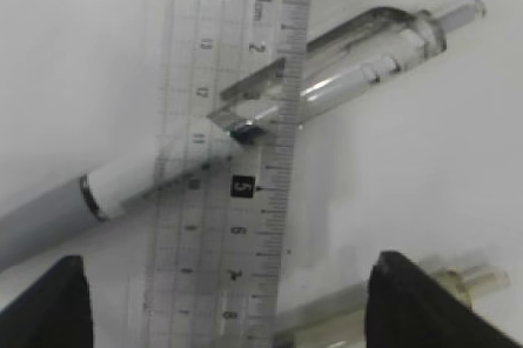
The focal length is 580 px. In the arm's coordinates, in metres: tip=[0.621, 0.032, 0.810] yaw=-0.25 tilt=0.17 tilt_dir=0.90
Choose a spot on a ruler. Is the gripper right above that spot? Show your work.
Ruler: pixel (230, 160)
Going straight down, the gripper lands at: (221, 240)
Offset right in the image ≈ 0.002 m
Offset up in the image ≈ 0.021 m
Image right, in the arm's axes = (cos(yaw), sin(yaw)) = (cos(-0.25), sin(-0.25)) = (0.969, -0.247)
Image up, in the arm's axes = (-sin(yaw), cos(yaw)) = (0.247, 0.969)
Move = offset right · image right + offset up · image up = 0.002 · (0.969, -0.247) + 0.021 · (0.247, 0.969) = (0.007, 0.020) m
Target = tip + move = (0.621, 0.032) + (0.007, 0.020) = (0.628, 0.052) m
Length of the move = √(0.007² + 0.020²) = 0.021 m
Lined up (within 0.02 m)? 0.021 ≥ 0.02, so no
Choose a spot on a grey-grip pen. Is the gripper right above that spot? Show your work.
Grey-grip pen: pixel (125, 189)
Going straight down, the gripper lands at: (221, 240)
Offset right in the image ≈ -0.021 m
Offset up in the image ≈ 0.015 m
Image right, in the arm's axes = (cos(yaw), sin(yaw)) = (cos(-0.25), sin(-0.25)) = (0.969, -0.247)
Image up, in the arm's axes = (-sin(yaw), cos(yaw)) = (0.247, 0.969)
Move = offset right · image right + offset up · image up = -0.021 · (0.969, -0.247) + 0.015 · (0.247, 0.969) = (-0.017, 0.020) m
Target = tip + move = (0.621, 0.032) + (-0.017, 0.020) = (0.604, 0.052) m
Length of the move = √((-0.017)² + 0.020²) = 0.026 m
Lined up (within 0.02 m)? 0.026 ≥ 0.02, so no
